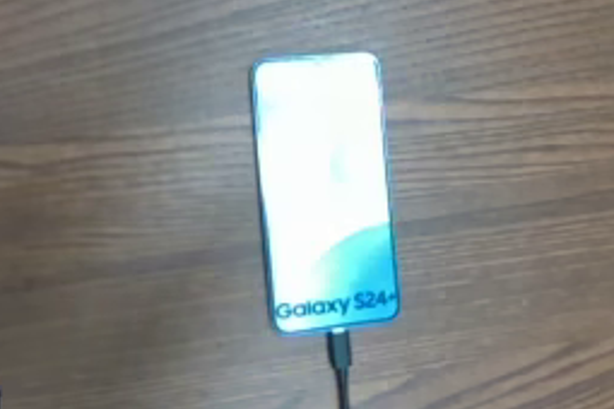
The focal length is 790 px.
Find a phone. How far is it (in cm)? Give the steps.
Pixel: (316, 92)
Endpoints: (314, 56), (335, 327)
Size in the image = sqrt((335 - 314)^2 + (327 - 56)^2) = 272 px
Physical size: about 15.7 cm
Depth = focal length * physical size / size in the image = 790 * 15.7 / 272 = 45.6 cm
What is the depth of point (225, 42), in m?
0.454
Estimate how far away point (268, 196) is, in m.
0.446
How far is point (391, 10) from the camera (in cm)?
47.9
